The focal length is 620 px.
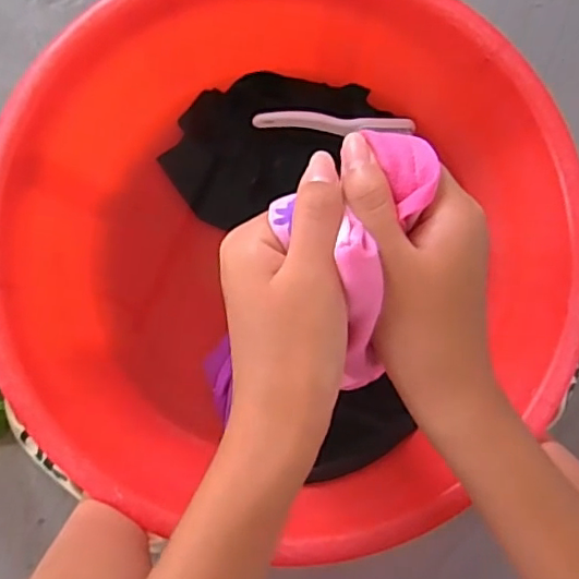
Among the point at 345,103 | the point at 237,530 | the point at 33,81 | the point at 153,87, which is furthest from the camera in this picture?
the point at 345,103

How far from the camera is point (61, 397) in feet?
1.953

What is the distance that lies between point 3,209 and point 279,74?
0.355 m

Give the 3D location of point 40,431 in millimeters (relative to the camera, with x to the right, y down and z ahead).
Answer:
(-218, 124, 558)

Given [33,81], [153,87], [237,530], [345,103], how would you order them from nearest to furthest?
[237,530]
[33,81]
[153,87]
[345,103]

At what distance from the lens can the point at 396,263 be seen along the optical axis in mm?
239

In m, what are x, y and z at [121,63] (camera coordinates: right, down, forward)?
(-0.169, -0.229, 0.629)

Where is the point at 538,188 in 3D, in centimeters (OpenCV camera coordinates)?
(25.5, -10.4, 62.7)

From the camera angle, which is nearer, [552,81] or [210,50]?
[210,50]

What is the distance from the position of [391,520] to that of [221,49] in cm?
52.3

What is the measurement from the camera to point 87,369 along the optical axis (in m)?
0.658

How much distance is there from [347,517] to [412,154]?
43.6 cm

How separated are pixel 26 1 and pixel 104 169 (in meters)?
0.265

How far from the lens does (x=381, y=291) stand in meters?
0.236

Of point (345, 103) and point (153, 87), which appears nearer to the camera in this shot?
point (153, 87)

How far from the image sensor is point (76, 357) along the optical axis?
0.654 meters

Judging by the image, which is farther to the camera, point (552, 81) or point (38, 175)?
point (552, 81)

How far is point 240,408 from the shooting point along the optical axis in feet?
0.788

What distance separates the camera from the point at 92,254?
730mm

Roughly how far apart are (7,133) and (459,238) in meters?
0.493

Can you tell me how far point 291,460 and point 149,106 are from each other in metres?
0.562

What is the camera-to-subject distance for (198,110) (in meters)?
0.752

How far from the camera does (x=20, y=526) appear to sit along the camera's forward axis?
73.7 cm
